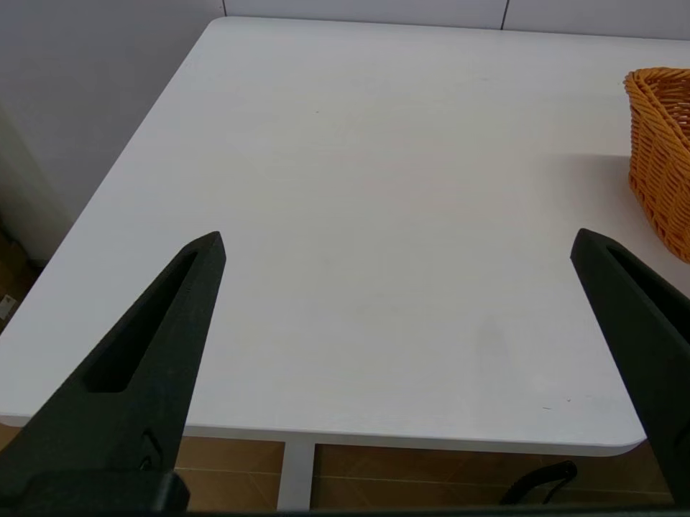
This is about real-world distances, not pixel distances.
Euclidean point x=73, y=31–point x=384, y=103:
51.5 cm
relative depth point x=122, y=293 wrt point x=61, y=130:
-51.9 cm
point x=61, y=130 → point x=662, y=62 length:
97.3 cm
